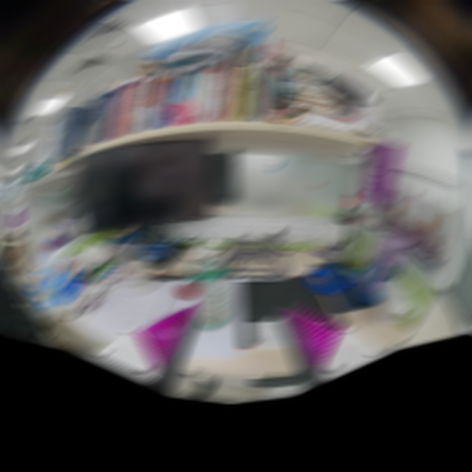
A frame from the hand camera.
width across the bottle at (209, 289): 5.5 centimeters.
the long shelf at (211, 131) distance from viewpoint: 49.0 centimeters.
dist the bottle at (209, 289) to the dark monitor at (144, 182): 49.5 centimeters.
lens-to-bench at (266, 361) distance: 32.1 centimeters.
